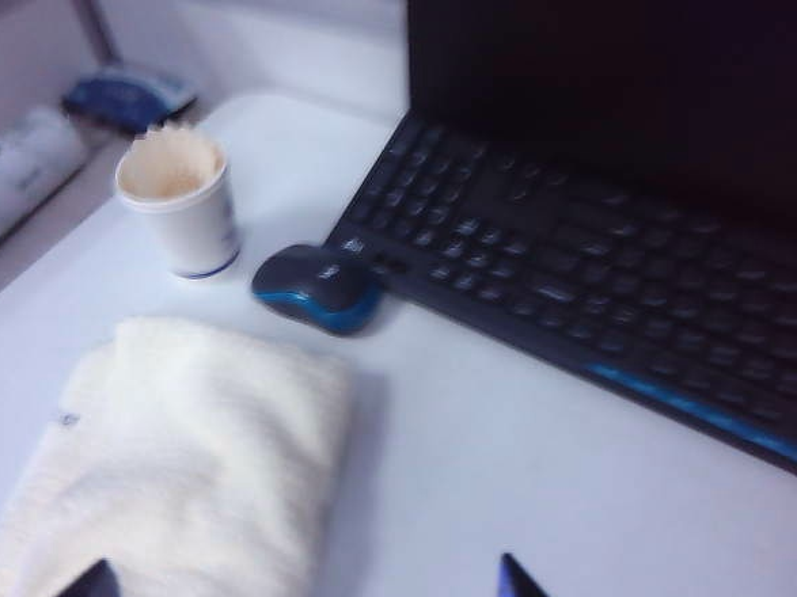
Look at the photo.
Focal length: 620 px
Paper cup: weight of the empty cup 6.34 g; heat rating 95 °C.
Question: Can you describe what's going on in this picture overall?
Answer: It's a slightly blurry view of a white desk with a black keyboard, a dark mouse with blue trim, a paper cup and a folded cream cloth. A large dark panel rises behind the keyboard, and a few blue and white items sit off to the left. The dark tips of a gripper poke in at the bottom edge.

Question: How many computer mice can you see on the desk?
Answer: There is one computer mouse on the desk.

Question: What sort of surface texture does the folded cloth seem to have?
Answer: It looks soft and fluffy, like towelling.

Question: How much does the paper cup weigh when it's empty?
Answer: The empty paper cup weighs 6.34 g.

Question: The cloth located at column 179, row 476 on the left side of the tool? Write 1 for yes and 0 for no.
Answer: 1

